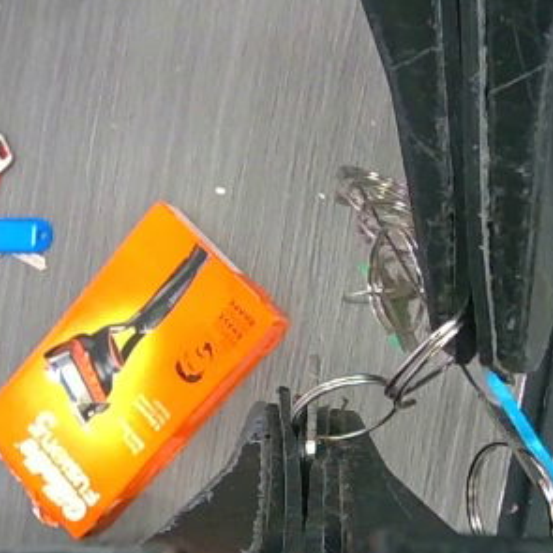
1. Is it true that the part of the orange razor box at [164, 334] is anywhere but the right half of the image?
Yes
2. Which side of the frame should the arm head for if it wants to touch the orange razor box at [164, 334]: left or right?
Left
